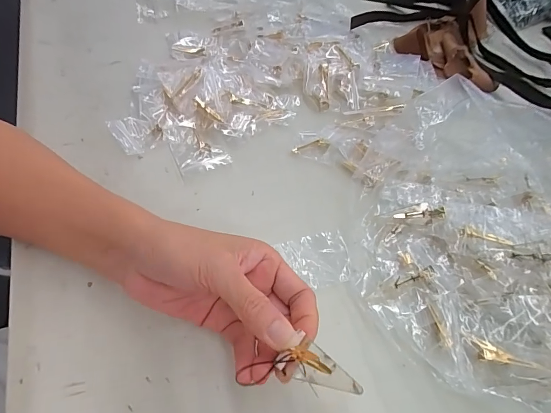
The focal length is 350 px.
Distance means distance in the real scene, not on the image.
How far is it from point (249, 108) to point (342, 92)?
0.113 meters

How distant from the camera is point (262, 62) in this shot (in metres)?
0.409

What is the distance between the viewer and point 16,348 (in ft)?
0.816

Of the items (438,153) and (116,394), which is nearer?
(116,394)

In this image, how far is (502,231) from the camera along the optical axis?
11.49 inches

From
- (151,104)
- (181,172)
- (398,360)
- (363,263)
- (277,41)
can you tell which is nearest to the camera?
(398,360)

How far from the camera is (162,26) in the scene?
0.468m

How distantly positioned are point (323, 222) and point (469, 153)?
0.166 m

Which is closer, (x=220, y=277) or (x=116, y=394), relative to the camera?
(x=220, y=277)

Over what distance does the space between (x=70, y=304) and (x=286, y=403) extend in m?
0.178

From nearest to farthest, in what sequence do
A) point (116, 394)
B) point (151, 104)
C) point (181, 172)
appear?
point (116, 394)
point (181, 172)
point (151, 104)

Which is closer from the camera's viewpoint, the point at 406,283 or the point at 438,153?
the point at 406,283

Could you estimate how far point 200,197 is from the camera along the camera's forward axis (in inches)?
12.99

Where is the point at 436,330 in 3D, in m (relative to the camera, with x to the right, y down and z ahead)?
(0.127, 0.097, 0.275)

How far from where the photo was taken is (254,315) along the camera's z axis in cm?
19.6

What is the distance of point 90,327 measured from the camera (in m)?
0.263

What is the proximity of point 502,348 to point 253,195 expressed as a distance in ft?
0.773

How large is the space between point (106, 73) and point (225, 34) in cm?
15.6

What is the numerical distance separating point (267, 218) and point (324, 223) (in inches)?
2.11

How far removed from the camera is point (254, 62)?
0.404 m

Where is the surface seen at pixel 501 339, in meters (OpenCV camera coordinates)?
(0.171, 0.101, 0.266)

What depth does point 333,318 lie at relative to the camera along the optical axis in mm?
278

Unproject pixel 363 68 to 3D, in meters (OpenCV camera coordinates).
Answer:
(0.105, -0.165, 0.420)
